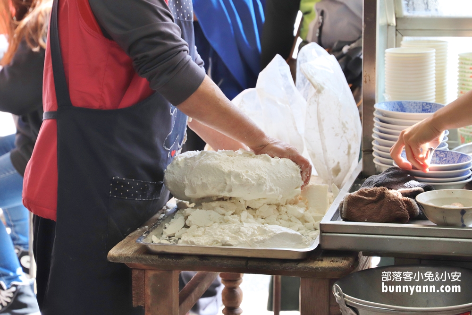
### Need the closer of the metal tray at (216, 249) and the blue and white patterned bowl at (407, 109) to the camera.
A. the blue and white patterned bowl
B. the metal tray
B

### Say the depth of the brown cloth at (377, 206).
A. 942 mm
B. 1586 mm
B

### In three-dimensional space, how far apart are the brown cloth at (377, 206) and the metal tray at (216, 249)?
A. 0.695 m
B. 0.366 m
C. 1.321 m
B

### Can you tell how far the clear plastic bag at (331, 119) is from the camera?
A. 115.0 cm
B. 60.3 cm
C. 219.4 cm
C

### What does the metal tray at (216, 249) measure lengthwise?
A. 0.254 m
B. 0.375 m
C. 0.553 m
B

